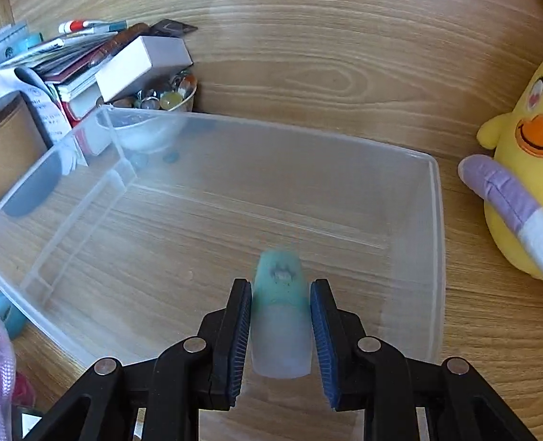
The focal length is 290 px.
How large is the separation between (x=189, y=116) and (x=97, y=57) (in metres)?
0.13

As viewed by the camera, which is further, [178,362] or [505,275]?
[505,275]

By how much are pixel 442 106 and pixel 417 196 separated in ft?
0.47

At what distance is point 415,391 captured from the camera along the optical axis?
0.06 meters

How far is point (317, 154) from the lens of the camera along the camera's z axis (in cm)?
17.6

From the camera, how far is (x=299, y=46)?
0.24 m

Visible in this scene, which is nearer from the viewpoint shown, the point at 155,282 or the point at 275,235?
the point at 155,282

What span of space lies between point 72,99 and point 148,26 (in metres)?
0.10

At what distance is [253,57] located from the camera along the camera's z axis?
25.9 centimetres

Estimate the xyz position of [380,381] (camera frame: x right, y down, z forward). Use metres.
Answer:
(0.027, 0.040, 0.061)

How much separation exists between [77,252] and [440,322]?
25.1cm

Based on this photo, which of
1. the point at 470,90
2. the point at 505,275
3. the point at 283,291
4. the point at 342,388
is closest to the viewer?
the point at 342,388

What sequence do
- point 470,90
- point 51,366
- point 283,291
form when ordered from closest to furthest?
1. point 283,291
2. point 51,366
3. point 470,90

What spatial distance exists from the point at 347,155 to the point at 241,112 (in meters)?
0.18

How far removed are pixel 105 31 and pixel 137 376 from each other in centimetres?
32.7

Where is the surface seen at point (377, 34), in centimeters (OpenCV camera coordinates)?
(9.1, -16.1, 20.6)

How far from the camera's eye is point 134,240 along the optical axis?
8.39 inches

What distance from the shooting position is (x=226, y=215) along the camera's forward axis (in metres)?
0.23

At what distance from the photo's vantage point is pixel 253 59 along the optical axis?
0.26m

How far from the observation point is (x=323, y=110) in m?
0.28

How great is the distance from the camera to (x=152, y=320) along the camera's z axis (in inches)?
6.69

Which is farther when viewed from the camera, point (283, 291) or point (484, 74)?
point (484, 74)

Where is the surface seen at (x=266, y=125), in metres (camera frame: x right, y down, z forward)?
(-0.003, -0.057, 0.172)
